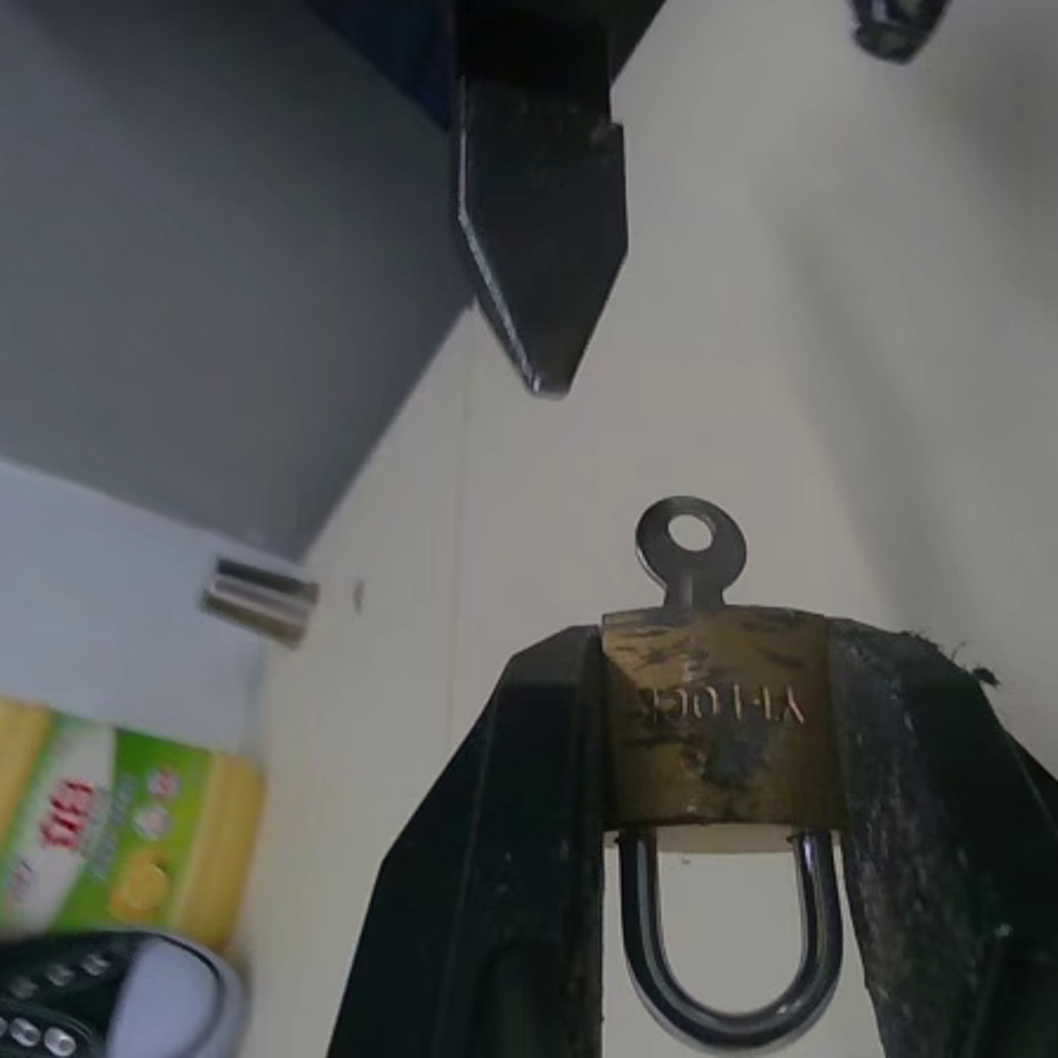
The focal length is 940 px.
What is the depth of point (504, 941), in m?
0.059
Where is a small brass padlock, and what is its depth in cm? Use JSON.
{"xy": [721, 730], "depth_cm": 8.7}
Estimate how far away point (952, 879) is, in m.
0.062
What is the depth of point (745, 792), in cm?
8.5
